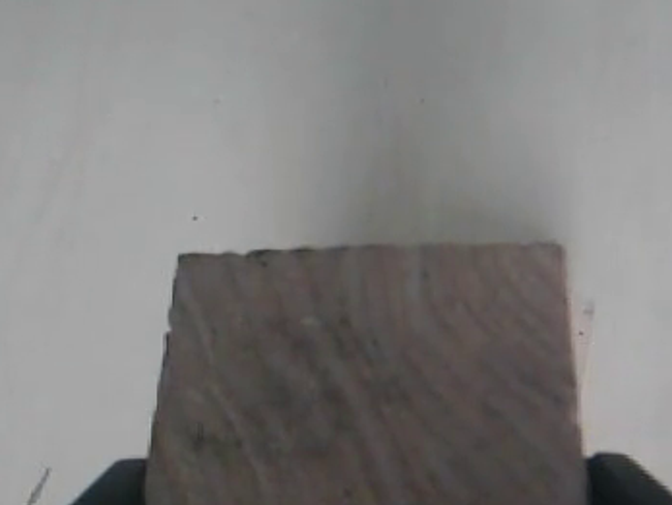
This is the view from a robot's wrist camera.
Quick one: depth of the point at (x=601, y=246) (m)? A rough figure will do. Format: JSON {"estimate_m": 0.36}
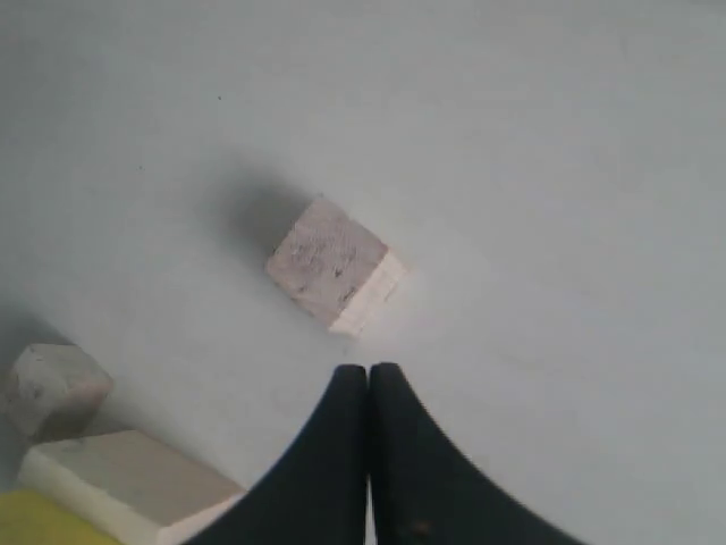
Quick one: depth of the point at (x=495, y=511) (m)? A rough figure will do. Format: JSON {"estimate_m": 0.07}
